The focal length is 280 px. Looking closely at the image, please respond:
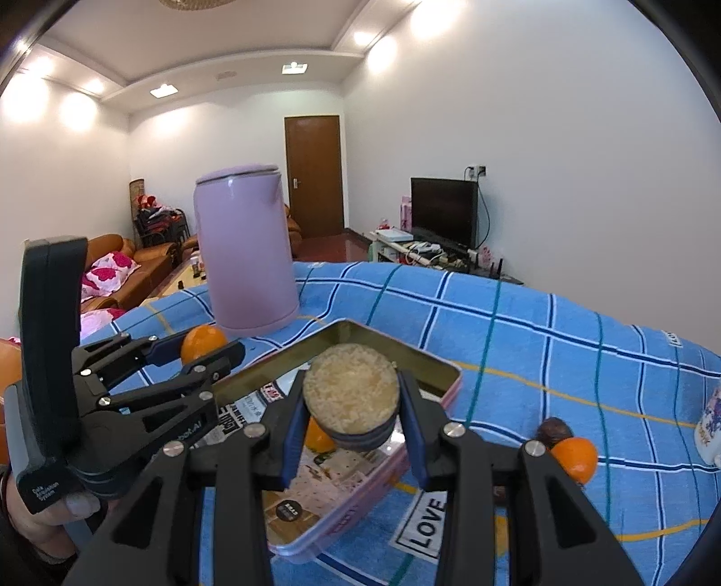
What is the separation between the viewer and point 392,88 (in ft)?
7.289

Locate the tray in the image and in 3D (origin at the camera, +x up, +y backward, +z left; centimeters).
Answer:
(408, 352), at (-4.2, -25.8, -5.3)

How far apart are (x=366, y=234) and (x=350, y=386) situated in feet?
12.517

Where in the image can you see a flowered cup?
(712, 423)

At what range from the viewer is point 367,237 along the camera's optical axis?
12.467ft

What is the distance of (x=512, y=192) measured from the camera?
1318 mm

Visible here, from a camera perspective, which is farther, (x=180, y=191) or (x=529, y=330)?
(x=180, y=191)

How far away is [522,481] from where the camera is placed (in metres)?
0.053

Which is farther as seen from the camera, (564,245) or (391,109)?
(391,109)

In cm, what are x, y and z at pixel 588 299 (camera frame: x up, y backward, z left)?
(4.7, -96.9, -114.1)

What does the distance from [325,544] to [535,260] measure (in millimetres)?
1605

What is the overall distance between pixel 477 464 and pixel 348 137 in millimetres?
4558

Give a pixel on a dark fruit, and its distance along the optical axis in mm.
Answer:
(554, 428), 171 mm

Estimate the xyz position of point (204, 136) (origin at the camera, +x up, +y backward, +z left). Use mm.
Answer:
(2639, -3191, 2264)

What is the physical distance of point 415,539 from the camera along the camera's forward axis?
0.129 metres

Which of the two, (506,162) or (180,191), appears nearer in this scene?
(506,162)

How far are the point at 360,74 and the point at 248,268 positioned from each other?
4.045m

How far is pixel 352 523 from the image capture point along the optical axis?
0.458 feet

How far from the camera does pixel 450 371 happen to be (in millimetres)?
229

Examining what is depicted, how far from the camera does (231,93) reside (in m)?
3.020
